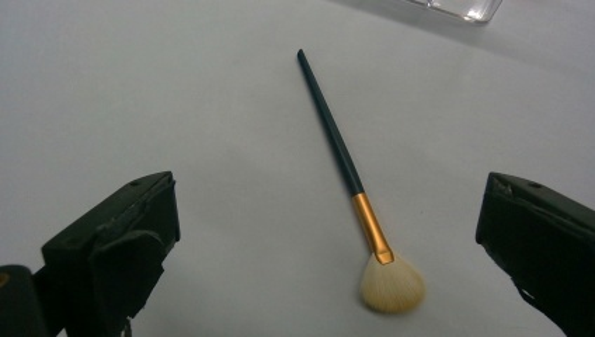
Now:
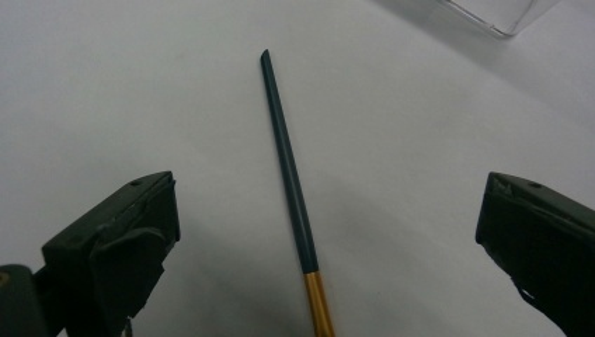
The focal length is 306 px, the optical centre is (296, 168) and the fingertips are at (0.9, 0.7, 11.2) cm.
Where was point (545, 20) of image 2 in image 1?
[508, 12]
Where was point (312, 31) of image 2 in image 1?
[333, 36]
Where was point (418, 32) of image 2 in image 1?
[415, 29]
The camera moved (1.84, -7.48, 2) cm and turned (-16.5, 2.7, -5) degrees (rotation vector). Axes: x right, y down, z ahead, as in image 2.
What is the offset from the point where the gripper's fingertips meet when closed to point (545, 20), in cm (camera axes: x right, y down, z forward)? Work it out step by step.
In image 1: (508, 12)
Lens distortion: small
Without the rotation = (508, 12) rotated by (16.5, -2.7, 5) degrees = (547, -89)
Disparity in y = -89 - 20 = -109 px
Pixels from centre = -89 - 168 = -257 px
Depth = (focal length * move down - pixels from centre * move ahead) / disparity = (306 * (-7.48) - (-257) * 2) / (-109) = (-2288.88 - (-514)) / (-109) = -1774.88 / (-109) = 16.3 cm
Right of the camera = (x - centre x) * depth / focal length = (545 - 296) * 16.3 / 306 = 13.3 cm
Down from the camera = (y - centre y) * depth / focal length = (20 - 168) * 16.3 / 306 = -7.9 cm
Offset = (right, down, depth) - fingertips = (13.3, -7.9, 16.3) - (0.9, 0.7, 11.2) = (12.4, -8.6, 5.1) cm
Is that point where the fingertips would close? no
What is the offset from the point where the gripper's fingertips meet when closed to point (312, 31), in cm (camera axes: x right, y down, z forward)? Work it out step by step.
In image 1: (333, 36)
Lens distortion: small
Without the rotation = (333, 36) rotated by (16.5, -2.7, 5) degrees = (342, -82)
Disparity in y = -82 - 31 = -113 px
Pixels from centre = -82 - 168 = -250 px
Depth = (focal length * move down - pixels from centre * move ahead) / disparity = (306 * (-7.48) - (-250) * 2) / (-113) = (-2288.88 - (-500)) / (-113) = -1788.88 / (-113) = 15.8 cm
Right of the camera = (x - centre x) * depth / focal length = (312 - 296) * 15.8 / 306 = 0.8 cm
Down from the camera = (y - centre y) * depth / focal length = (31 - 168) * 15.8 / 306 = -7.1 cm
Offset = (right, down, depth) - fingertips = (0.8, -7.1, 15.8) - (0.9, 0.7, 11.2) = (-0.1, -7.8, 4.6) cm
Is that point where the fingertips would close? no
